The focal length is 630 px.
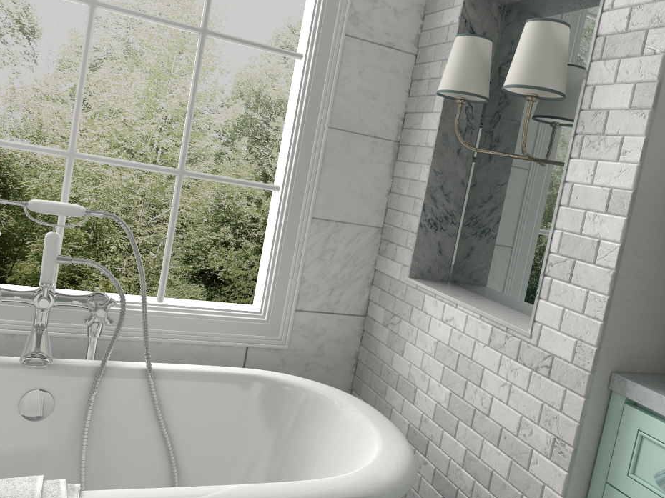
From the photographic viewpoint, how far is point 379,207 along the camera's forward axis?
2.66 m

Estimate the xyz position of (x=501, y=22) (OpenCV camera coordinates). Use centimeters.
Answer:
(65, -86, 240)

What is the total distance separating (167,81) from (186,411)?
5639 mm

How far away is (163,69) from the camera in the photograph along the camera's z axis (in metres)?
7.03

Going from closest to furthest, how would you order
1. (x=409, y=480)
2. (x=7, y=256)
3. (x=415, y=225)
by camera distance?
(x=409, y=480)
(x=415, y=225)
(x=7, y=256)

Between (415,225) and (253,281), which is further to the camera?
(253,281)

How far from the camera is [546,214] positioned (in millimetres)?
2070

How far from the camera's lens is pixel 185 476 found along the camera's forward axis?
2167mm

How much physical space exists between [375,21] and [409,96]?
332 millimetres

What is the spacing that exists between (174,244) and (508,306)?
582 cm

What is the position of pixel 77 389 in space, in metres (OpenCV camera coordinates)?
(-0.81, 0.45, 2.03)

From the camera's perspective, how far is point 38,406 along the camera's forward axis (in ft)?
6.49

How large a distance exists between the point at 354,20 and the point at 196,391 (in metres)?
1.51

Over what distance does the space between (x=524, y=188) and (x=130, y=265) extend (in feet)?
19.5

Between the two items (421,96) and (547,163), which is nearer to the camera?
(547,163)

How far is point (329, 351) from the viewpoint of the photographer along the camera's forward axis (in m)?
2.69

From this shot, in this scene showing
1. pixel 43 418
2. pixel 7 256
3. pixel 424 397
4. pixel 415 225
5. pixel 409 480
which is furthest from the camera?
pixel 7 256

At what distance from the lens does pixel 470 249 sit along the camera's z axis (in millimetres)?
2419

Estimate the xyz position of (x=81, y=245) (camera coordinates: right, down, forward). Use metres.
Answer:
(-2.80, -0.04, 7.05)

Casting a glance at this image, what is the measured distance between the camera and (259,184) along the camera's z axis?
2.46 m

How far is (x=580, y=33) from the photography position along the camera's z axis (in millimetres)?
2019

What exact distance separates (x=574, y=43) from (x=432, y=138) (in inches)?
23.6

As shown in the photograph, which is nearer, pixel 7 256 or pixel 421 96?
pixel 421 96
